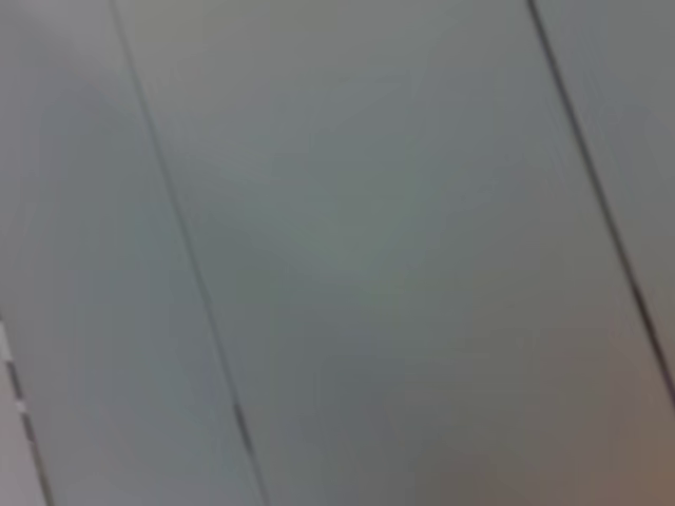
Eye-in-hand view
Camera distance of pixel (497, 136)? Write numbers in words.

four hundred fifty-three millimetres

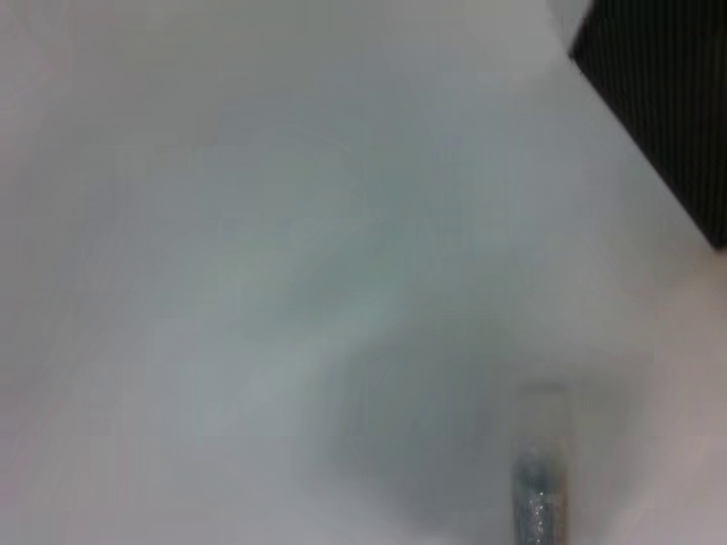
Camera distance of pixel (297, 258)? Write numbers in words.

two hundred six millimetres

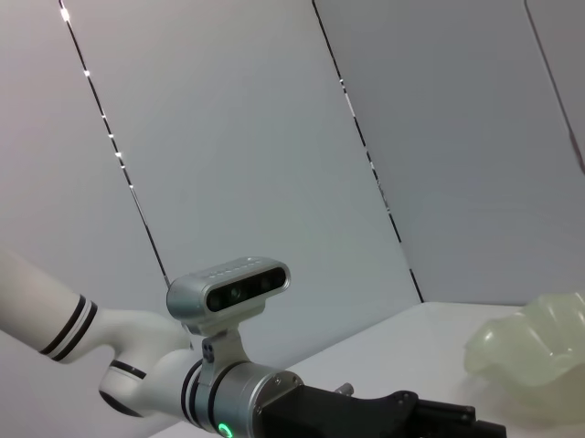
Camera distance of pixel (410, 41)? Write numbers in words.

eight hundred nine millimetres

